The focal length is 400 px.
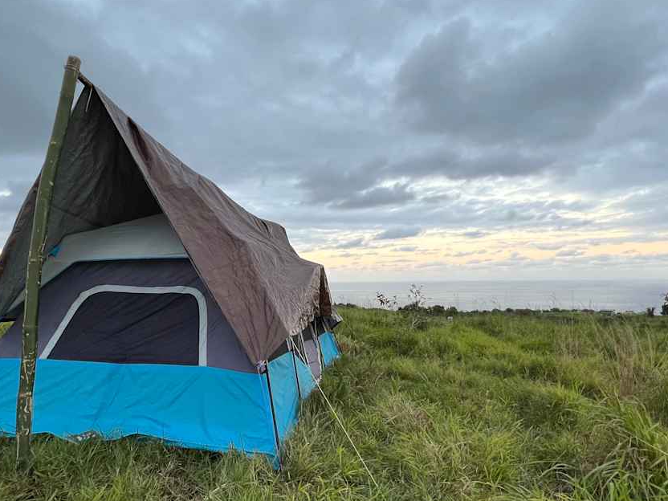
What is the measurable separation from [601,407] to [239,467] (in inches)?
112

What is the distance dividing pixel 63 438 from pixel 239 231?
6.71 feet

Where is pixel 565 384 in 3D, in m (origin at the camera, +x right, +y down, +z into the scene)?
(2.80, 1.64, 4.58)

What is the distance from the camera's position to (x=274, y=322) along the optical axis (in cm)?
276

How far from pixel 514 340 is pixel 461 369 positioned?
2622mm

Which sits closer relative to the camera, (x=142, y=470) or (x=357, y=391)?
(x=142, y=470)

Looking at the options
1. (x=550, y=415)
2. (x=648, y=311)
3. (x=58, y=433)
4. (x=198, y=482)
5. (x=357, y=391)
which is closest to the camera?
(x=198, y=482)

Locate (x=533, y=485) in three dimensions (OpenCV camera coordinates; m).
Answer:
(1.29, 1.52, 2.38)

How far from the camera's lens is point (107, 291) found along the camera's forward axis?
352 cm

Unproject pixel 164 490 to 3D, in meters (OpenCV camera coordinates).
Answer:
(-1.05, 1.50, 2.40)

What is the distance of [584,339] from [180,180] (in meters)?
6.40

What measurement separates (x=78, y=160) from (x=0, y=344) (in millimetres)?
1759

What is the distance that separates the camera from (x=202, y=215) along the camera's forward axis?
9.99 feet

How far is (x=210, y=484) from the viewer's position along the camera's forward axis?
2404mm

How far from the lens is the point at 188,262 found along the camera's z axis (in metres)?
3.43

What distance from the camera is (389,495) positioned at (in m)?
2.32

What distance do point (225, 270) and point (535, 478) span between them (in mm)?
2532

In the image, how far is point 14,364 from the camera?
3.34m

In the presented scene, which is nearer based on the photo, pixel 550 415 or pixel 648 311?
pixel 550 415

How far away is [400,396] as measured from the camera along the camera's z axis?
3.92 meters

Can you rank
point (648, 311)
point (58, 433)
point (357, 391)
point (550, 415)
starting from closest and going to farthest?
point (58, 433)
point (550, 415)
point (357, 391)
point (648, 311)

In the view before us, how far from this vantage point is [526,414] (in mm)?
3649

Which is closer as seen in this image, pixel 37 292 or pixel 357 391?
pixel 37 292
